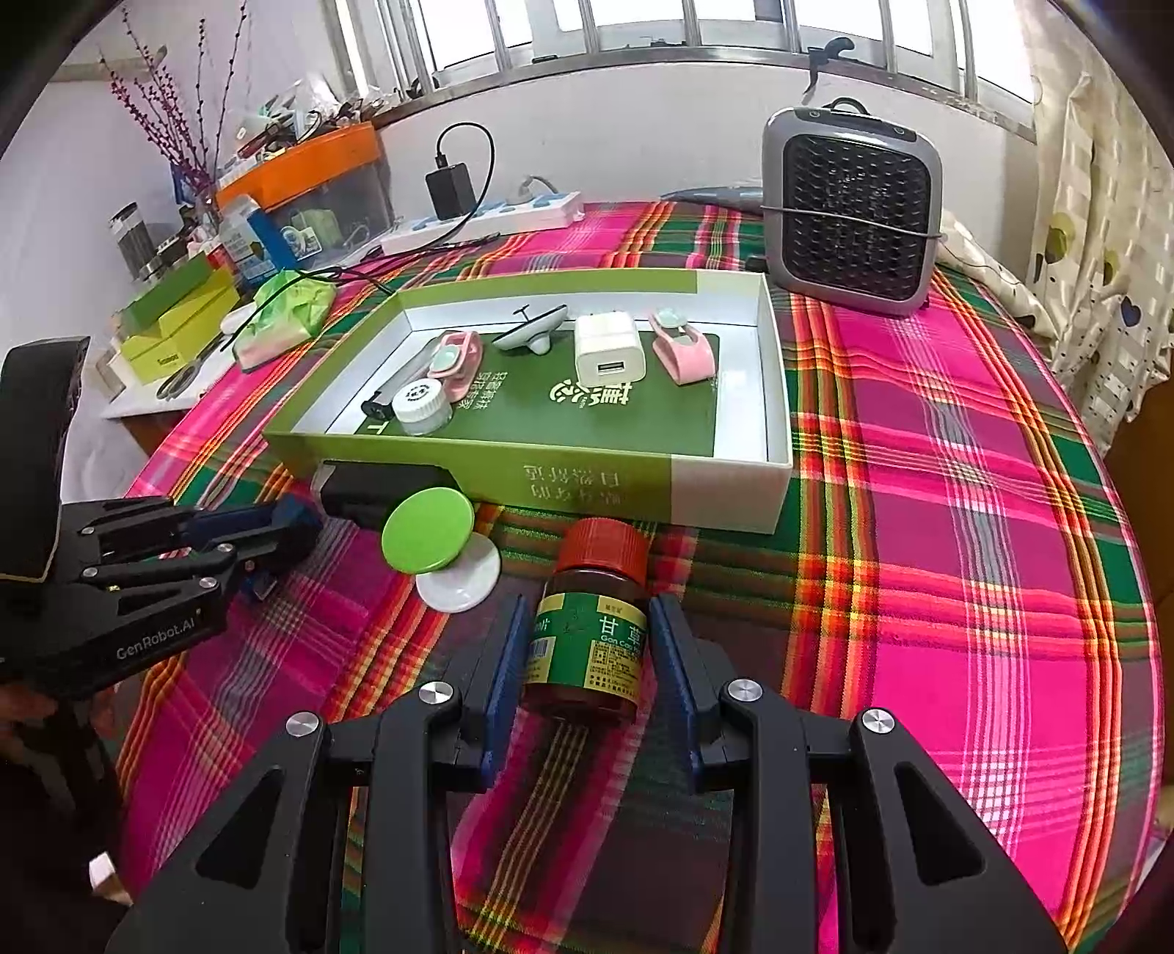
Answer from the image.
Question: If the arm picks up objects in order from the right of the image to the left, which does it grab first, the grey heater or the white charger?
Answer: the grey heater

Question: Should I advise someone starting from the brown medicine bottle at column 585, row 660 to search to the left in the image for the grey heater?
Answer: no

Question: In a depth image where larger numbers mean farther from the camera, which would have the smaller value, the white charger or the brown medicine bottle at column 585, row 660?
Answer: the brown medicine bottle

